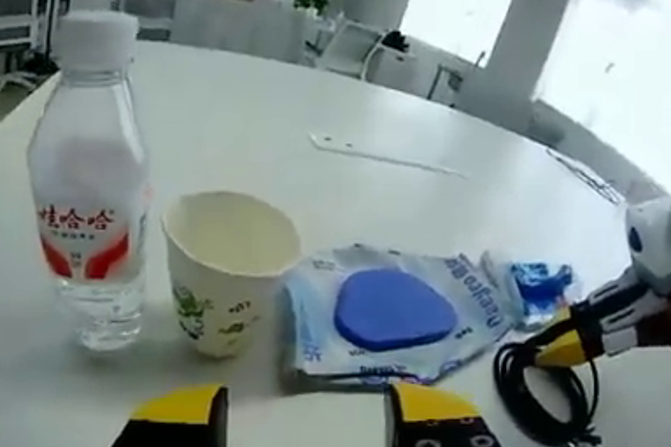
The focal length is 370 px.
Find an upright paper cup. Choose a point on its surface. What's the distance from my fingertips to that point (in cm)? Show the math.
Where the fingertips would meet: at (299, 370), depth ≈ 12.4 cm
Upright paper cup: at (228, 274), depth ≈ 16.2 cm
Ahead = object depth - fingertip depth = 16.2 - 12.4 = 3.8 cm
Right of the fingertips ≈ -3.2 cm
Down from the fingertips ≈ -2.9 cm
Straight-line distance = √(ahead² + right² + down²) = √(3.8² + (-3.2)² + (-2.9)²) = 5.8 cm
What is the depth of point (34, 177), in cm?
12.0
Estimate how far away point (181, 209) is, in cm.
19.2
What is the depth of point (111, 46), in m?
0.11
